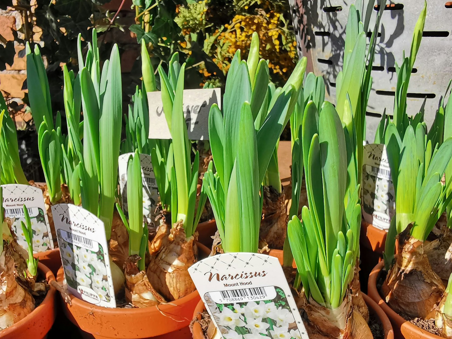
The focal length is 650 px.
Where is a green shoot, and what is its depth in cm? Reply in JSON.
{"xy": [325, 209], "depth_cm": 38.3}
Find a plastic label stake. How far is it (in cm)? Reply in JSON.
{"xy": [255, 314], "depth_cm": 37.3}
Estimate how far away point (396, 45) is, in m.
0.600
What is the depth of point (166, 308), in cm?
43.7
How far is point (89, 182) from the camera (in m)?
0.449
